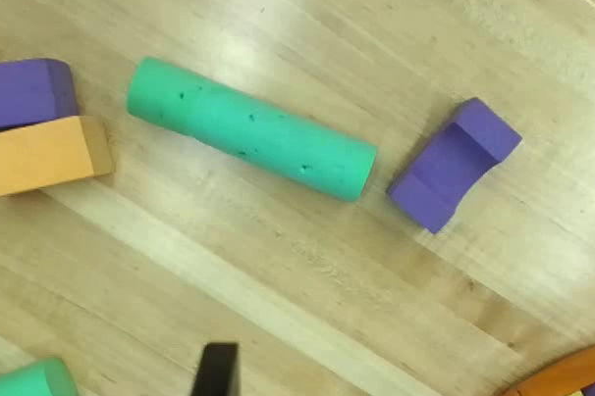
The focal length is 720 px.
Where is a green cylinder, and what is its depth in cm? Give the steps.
Pixel: (176, 100)
Edges: (132, 81), (367, 176)
Span in the image = sqrt((367 - 132)^2 + (176 - 81)^2) = 253 px
Real span: about 15.5 cm
Depth = focal length * real span / span in the image = 720 * 15.5 / 253 = 44.1 cm
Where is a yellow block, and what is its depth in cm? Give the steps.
Pixel: (36, 156)
Edges: (32, 125), (45, 186)
Span in the image = sqrt((45 - 32)^2 + (186 - 125)^2) = 62 px
Real span: about 3.7 cm
Depth = focal length * real span / span in the image = 720 * 3.7 / 62 = 43.0 cm
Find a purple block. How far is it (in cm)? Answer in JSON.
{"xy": [6, 95], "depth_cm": 44.2}
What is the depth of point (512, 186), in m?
0.470
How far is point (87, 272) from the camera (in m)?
0.492
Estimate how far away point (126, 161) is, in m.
0.478
